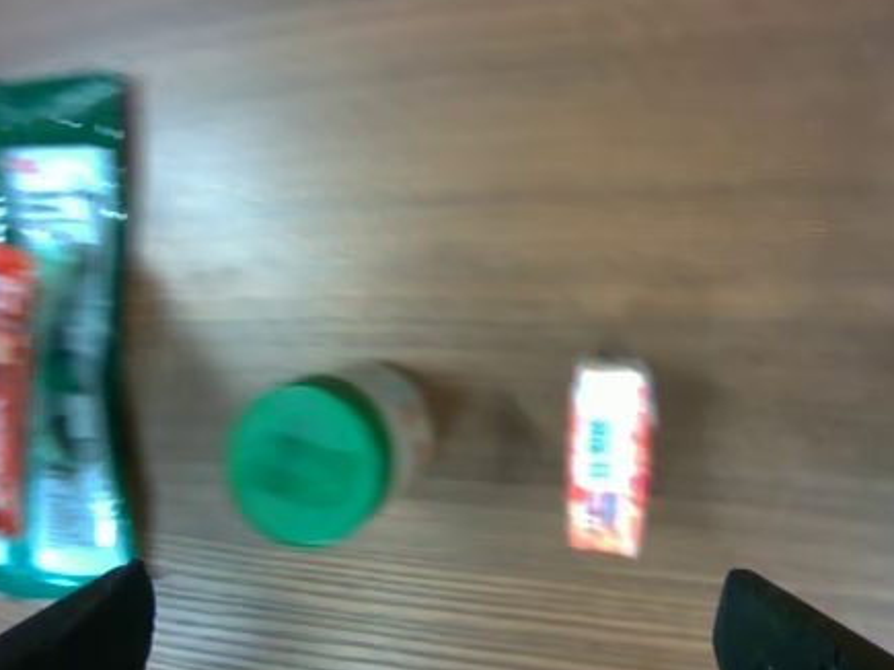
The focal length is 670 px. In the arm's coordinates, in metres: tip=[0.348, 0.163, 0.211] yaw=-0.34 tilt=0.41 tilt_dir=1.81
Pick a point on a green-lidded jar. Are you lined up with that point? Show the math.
Green-lidded jar: at (331, 438)
Where the gripper would land: (546, 388)
Error right in the picture: about -0.073 m
Error up in the picture: about -0.011 m
Picture right, in the arm's axes = (cos(yaw), sin(yaw)) = (cos(-0.34), sin(-0.34)) = (0.943, -0.333)
Picture up, in the arm's axes = (-sin(yaw), cos(yaw)) = (0.333, 0.943)
Move = error right * picture right + error up * picture up = -0.073 * (0.943, -0.333) + (-0.011) * (0.333, 0.943) = (-0.073, 0.014) m
Target = tip + move = (0.348, 0.163) + (-0.073, 0.014) = (0.275, 0.177) m
Length of the move = sqrt((-0.073)^2 + 0.014^2) = 0.074 m
Lined up (within 0.02 m)? 0.074 >= 0.02, so no
